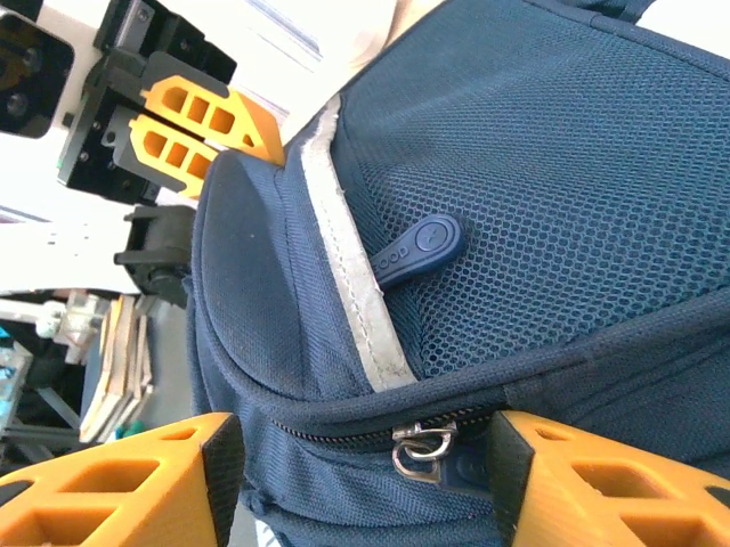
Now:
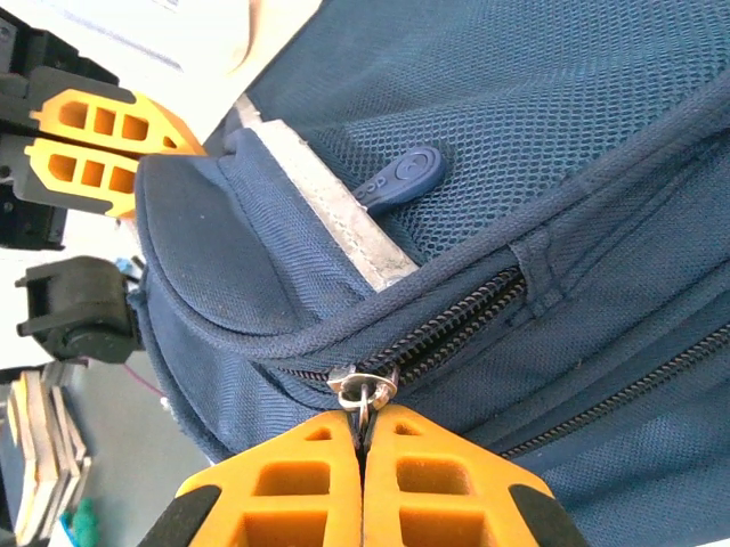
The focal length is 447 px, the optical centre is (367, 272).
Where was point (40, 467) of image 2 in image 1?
[111, 381]
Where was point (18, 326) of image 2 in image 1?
[115, 255]
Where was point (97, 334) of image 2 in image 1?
[176, 279]
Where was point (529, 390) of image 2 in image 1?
hidden
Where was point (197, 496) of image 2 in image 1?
on the gripper
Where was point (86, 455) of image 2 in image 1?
[150, 383]
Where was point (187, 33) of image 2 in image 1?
[332, 20]
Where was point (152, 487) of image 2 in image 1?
hidden
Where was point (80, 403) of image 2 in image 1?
[158, 336]
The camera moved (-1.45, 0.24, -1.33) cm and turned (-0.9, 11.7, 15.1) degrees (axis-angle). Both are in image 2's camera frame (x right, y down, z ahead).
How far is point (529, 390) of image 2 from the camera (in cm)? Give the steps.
Match in image 1: hidden, so can't triangulate
Depth by eye ≈ 11.0 cm
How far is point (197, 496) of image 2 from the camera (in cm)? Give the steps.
Match in image 1: it moves with the camera, so can't triangulate
Depth by eye ≈ 6.0 cm
